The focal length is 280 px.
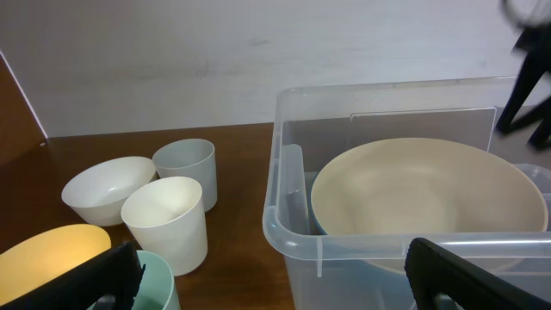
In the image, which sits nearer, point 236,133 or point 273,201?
point 273,201

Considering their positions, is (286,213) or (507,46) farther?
(507,46)

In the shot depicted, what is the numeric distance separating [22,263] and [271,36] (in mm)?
500

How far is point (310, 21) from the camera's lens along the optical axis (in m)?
0.532

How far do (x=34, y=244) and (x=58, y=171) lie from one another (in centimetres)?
28.0

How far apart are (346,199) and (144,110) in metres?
0.515

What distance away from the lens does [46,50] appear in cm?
57.2

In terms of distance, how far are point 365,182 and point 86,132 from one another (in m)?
0.651

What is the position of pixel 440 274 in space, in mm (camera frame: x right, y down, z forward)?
(46, 33, 77)

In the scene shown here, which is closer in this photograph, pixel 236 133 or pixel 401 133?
pixel 401 133

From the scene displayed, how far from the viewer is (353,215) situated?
0.296 meters

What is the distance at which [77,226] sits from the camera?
0.994ft

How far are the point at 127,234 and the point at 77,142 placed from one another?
0.405m

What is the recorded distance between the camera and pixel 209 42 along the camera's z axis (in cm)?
55.5

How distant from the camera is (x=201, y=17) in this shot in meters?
0.534

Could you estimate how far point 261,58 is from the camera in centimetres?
56.8

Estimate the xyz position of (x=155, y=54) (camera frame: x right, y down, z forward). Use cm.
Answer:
(-24.9, -20.7, 56.9)

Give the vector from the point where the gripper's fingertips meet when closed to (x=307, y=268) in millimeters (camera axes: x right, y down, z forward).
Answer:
(15, 17, 29)

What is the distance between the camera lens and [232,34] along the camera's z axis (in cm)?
54.6

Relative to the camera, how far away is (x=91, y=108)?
62.7cm

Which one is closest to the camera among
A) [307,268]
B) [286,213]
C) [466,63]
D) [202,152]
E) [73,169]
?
[307,268]

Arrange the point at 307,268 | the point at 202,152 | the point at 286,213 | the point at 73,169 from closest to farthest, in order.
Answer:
the point at 307,268, the point at 286,213, the point at 202,152, the point at 73,169

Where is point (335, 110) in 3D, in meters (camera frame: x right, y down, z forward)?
(0.075, -0.058, 0.360)

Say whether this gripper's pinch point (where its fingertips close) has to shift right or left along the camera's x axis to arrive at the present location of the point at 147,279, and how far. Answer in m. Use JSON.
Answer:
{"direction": "left", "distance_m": 0.106}

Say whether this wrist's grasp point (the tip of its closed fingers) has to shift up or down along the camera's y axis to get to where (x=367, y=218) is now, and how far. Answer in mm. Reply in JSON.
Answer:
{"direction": "down", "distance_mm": 33}

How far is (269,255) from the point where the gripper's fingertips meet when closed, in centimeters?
23.4

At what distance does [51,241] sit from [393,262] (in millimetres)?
344
